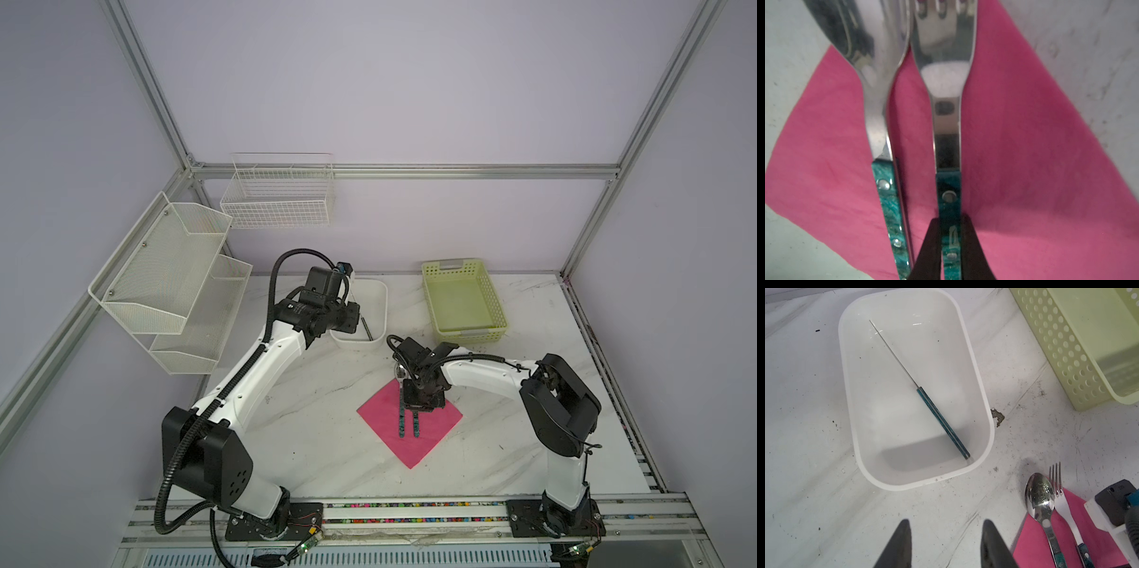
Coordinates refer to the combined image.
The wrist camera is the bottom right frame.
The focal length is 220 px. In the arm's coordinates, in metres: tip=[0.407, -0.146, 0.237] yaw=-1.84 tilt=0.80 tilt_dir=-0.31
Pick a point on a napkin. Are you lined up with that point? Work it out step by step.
Napkin: at (1034, 554)
Going straight down, the gripper lands at: (939, 504)
Offset right in the image ≈ 0.125 m
Offset up in the image ≈ -0.057 m
Image right, in the arm's axes = (cos(yaw), sin(yaw)) = (cos(-1.84), sin(-1.84)) = (-0.266, -0.964)
Image up, in the arm's axes = (-sin(yaw), cos(yaw)) = (0.964, -0.266)
Move = offset right × image right + offset up × image up = 0.125 × (-0.266, -0.964) + (-0.057) × (0.964, -0.266) = (-0.088, -0.105) m
New position = tip + move = (0.407, -0.146) + (-0.088, -0.105) = (0.319, -0.251) m
Distance to move = √((-0.088)² + (-0.105)²) = 0.137 m
Lined up (within 0.02 m)? 0.137 ≥ 0.02, so no
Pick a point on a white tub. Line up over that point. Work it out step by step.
White tub: at (847, 385)
Going straight down, the gripper lands at: (939, 504)
Offset right in the image ≈ -0.112 m
Offset up in the image ≈ 0.129 m
Image right, in the arm's axes = (cos(yaw), sin(yaw)) = (cos(-1.84), sin(-1.84)) = (-0.266, -0.964)
Image up, in the arm's axes = (-sin(yaw), cos(yaw)) = (0.964, -0.266)
Move = offset right × image right + offset up × image up = -0.112 × (-0.266, -0.964) + 0.129 × (0.964, -0.266) = (0.154, 0.074) m
New position = tip + move = (0.407, -0.146) + (0.154, 0.074) = (0.561, -0.072) m
Distance to move = √(0.154² + 0.074²) = 0.171 m
Lined up already (within 0.02 m)? 0.171 ≥ 0.02, so no
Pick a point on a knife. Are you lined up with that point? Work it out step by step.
Knife: at (926, 394)
Going straight down, the gripper lands at: (939, 504)
Offset right in the image ≈ -0.021 m
Offset up in the image ≈ 0.137 m
Image right, in the arm's axes = (cos(yaw), sin(yaw)) = (cos(-1.84), sin(-1.84)) = (-0.266, -0.964)
Image up, in the arm's axes = (-sin(yaw), cos(yaw)) = (0.964, -0.266)
Move = offset right × image right + offset up × image up = -0.021 × (-0.266, -0.964) + 0.137 × (0.964, -0.266) = (0.138, -0.016) m
New position = tip + move = (0.407, -0.146) + (0.138, -0.016) = (0.545, -0.162) m
Distance to move = √(0.138² + (-0.016)²) = 0.139 m
Lined up (within 0.02 m)? 0.139 ≥ 0.02, so no
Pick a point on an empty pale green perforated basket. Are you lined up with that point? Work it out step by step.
Empty pale green perforated basket: at (1048, 327)
Going straight down, the gripper lands at: (939, 504)
Offset right in the image ≈ 0.162 m
Offset up in the image ≈ 0.236 m
Image right, in the arm's axes = (cos(yaw), sin(yaw)) = (cos(-1.84), sin(-1.84)) = (-0.266, -0.964)
Image up, in the arm's axes = (-sin(yaw), cos(yaw)) = (0.964, -0.266)
Move = offset right × image right + offset up × image up = 0.162 × (-0.266, -0.964) + 0.236 × (0.964, -0.266) = (0.184, -0.219) m
New position = tip + move = (0.407, -0.146) + (0.184, -0.219) = (0.591, -0.365) m
Distance to move = √(0.184² + (-0.219)²) = 0.286 m
Lined up (within 0.02 m)? 0.286 ≥ 0.02, so no
